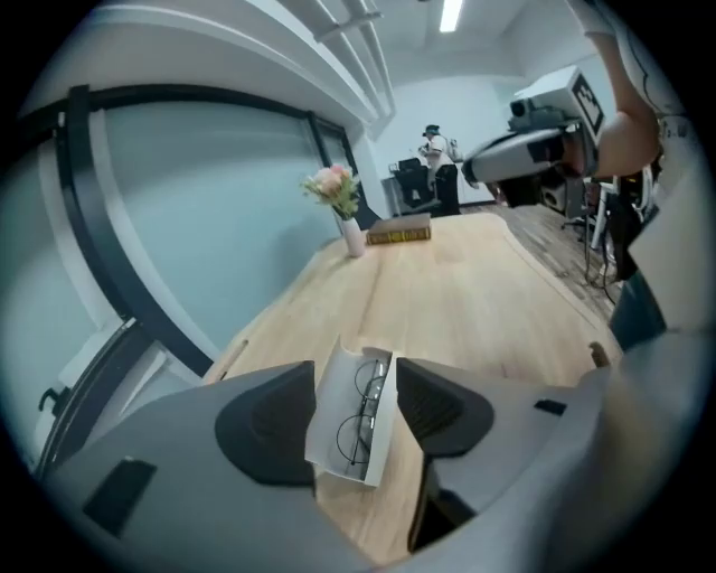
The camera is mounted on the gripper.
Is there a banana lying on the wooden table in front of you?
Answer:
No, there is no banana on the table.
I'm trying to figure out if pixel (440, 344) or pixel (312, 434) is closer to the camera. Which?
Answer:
pixel (312, 434)
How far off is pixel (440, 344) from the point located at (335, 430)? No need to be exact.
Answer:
about 181 millimetres
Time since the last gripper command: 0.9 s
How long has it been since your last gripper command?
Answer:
0.9 s
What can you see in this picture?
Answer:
A gripper's jaws are around a white open-topped holder with thin-framed glasses in it, above a wooden table with a vase of flowers and a thick book, while people and another gripper-like device are visible beyond.
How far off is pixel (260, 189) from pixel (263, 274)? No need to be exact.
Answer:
about 499 millimetres
